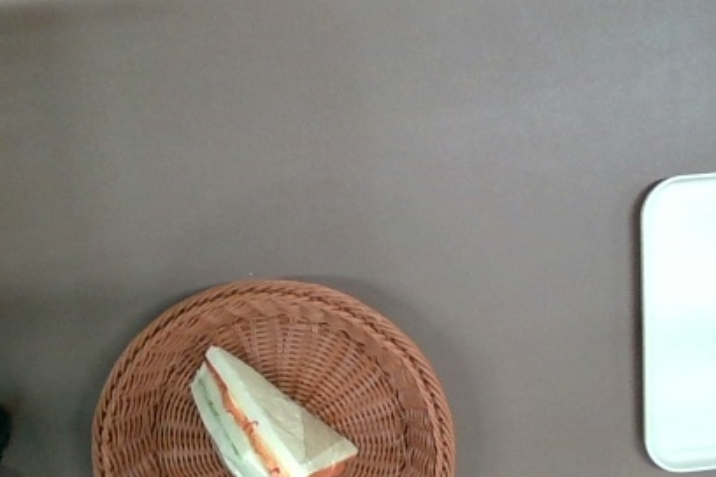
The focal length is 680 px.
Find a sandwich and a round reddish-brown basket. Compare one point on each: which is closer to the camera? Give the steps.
Sandwich: pixel (274, 437), depth ~ 49.7 cm
Round reddish-brown basket: pixel (374, 381), depth ~ 58.6 cm
Compare the depths: 49.7 < 58.6
Answer: sandwich
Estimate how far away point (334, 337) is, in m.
0.578
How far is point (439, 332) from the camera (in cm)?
59.5
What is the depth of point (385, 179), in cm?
57.1
